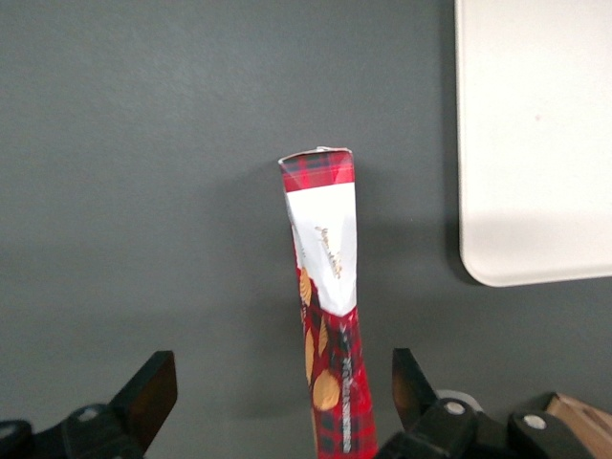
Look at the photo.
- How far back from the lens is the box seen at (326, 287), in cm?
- 20.9 centimeters
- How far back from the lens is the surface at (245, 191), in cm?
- 30.3 centimeters
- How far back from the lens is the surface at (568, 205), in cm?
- 31.2 centimeters
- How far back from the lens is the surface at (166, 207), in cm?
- 30.4 centimeters
